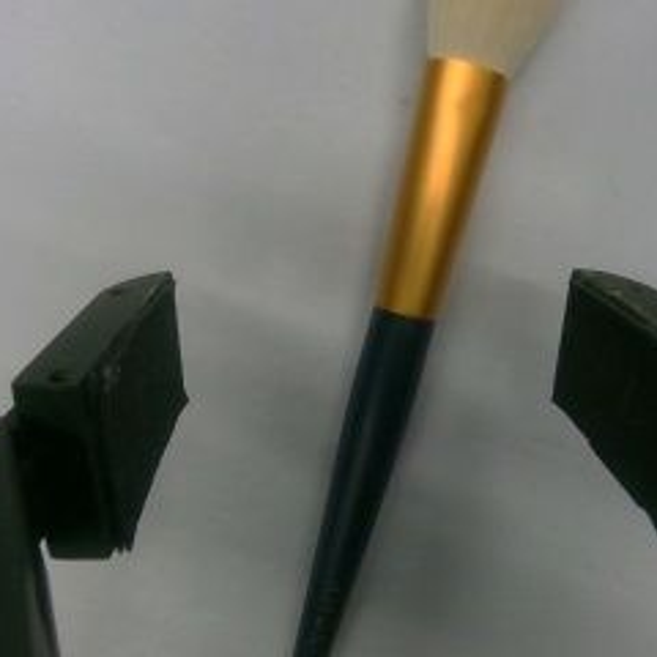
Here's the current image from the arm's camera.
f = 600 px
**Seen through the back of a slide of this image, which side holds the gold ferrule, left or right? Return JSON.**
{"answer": "left"}

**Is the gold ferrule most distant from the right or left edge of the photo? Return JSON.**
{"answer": "left"}

